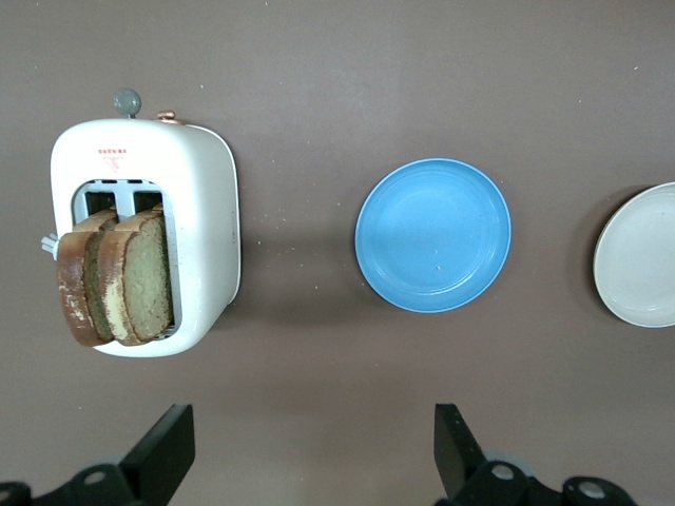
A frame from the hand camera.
Swinging the camera left or right would put the toaster closer to the centre of view. Which is it?
left

If the photo were rotated 360 degrees, which side would the toaster end up on, right or left?
left

